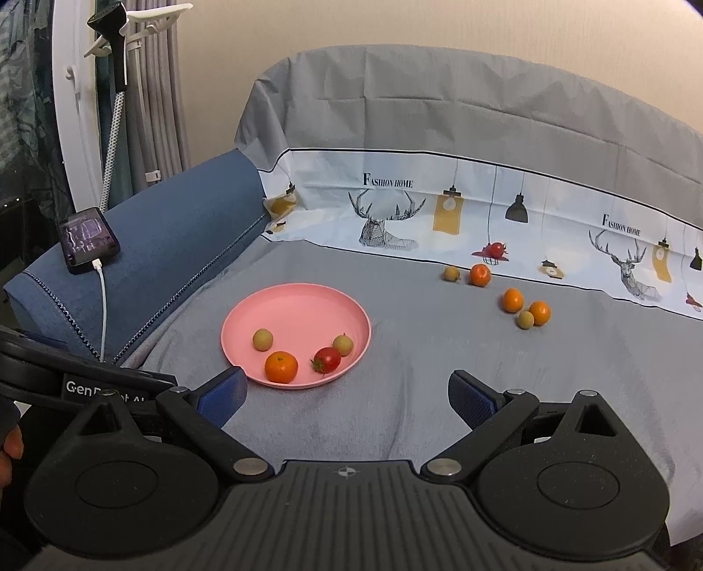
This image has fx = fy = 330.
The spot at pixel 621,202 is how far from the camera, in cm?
About 59 centimeters from the camera.

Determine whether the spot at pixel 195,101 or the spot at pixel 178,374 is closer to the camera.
I'd say the spot at pixel 178,374.

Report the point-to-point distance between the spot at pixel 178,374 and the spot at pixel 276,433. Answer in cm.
roughly 16 centimeters

